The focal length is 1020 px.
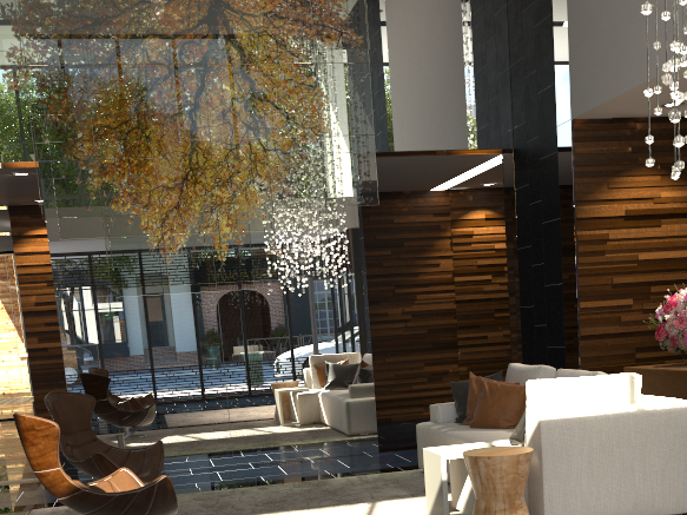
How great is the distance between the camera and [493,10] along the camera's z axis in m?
10.3

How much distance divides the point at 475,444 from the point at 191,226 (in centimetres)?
345

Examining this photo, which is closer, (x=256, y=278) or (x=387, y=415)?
(x=256, y=278)

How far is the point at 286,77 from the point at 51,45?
5.94 feet

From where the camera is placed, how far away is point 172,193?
864cm

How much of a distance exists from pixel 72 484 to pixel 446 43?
6.27m

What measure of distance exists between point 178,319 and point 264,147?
5.88ft

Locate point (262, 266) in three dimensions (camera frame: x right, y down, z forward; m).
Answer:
(-0.67, 0.09, 8.73)

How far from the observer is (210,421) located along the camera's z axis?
945cm

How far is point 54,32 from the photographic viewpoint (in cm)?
856

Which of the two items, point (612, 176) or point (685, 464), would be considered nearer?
point (685, 464)

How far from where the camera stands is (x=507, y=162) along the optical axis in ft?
34.1

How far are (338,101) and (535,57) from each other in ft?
6.32

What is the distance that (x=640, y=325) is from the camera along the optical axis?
29.0 feet

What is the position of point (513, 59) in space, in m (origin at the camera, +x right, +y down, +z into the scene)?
(1.60, -1.80, 10.16)

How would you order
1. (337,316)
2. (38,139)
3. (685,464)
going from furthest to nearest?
(337,316)
(38,139)
(685,464)

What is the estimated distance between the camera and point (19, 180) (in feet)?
34.0

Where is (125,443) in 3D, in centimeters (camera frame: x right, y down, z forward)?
(-200, 168, 929)

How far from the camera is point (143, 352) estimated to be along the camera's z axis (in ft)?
30.8

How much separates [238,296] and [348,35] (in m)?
2.42

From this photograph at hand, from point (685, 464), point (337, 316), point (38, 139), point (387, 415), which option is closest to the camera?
point (685, 464)

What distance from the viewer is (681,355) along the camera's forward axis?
8.23 metres

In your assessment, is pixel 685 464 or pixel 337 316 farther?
pixel 337 316
